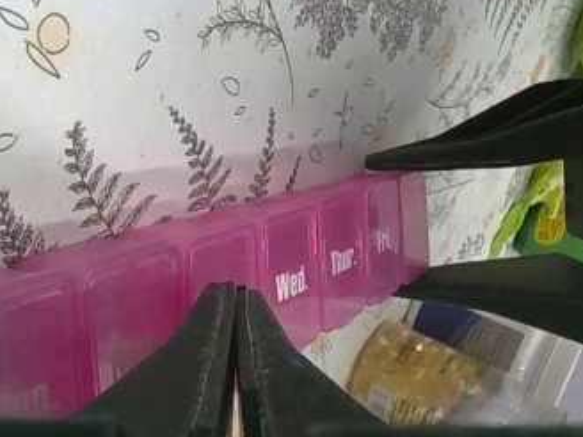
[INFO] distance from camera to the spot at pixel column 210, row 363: 3.8 inches
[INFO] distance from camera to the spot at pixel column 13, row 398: 4.3 inches
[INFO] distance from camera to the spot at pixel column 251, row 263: 6.6 inches
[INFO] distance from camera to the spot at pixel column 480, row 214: 18.3 inches
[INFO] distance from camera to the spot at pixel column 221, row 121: 6.9 inches
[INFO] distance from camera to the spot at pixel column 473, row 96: 14.0 inches
